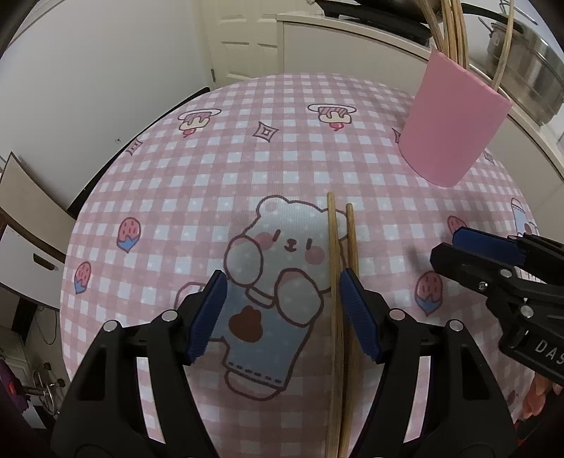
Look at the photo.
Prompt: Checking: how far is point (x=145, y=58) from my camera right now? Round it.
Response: roughly 0.85 m

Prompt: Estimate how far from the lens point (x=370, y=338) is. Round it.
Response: roughly 0.07 m

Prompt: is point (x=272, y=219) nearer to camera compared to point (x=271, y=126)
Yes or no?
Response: yes

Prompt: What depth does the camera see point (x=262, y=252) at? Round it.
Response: roughly 0.14 m

